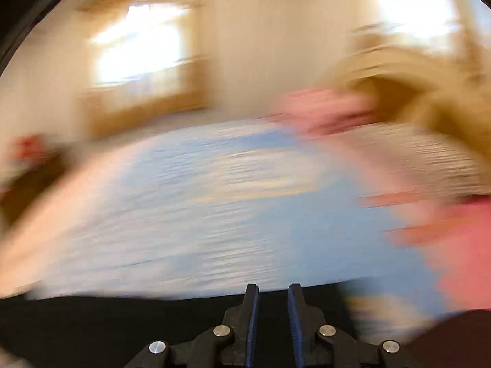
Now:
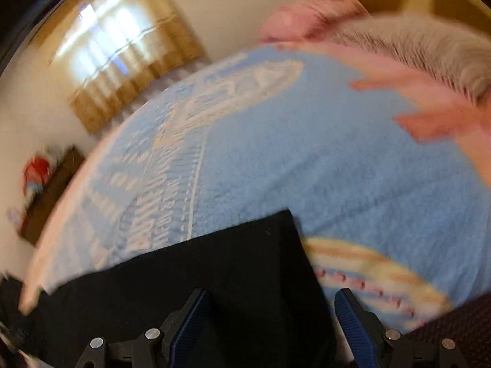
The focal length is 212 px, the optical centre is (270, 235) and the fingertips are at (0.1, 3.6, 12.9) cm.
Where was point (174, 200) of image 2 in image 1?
[253, 259]
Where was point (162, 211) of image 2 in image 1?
[245, 264]
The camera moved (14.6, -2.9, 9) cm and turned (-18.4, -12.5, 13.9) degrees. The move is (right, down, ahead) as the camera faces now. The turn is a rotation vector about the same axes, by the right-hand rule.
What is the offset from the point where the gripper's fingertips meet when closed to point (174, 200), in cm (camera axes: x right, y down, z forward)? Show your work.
In image 1: (253, 259)
Lens distortion: too large to triangulate
Estimated depth ≈ 21.0 cm
Right of the camera ≈ -10.4 cm
Down from the camera ≈ -3.7 cm
From the fingertips = (right, down, depth) - fingertips = (-10.4, -3.7, 21.0) - (0.1, 3.6, 12.9) = (-10.5, -7.3, 8.1) cm
Would the fingertips close on that exact spot? no
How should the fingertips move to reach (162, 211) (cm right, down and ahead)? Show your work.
In image 1: (245, 264)
Lens distortion: too large to triangulate
Estimated depth ≈ 20.8 cm
Right of the camera ≈ -11.7 cm
Down from the camera ≈ -2.6 cm
From the fingertips = (right, down, depth) - fingertips = (-11.7, -2.6, 20.8) - (0.1, 3.6, 12.9) = (-11.8, -6.2, 7.9) cm
Would the fingertips close on that exact spot? no
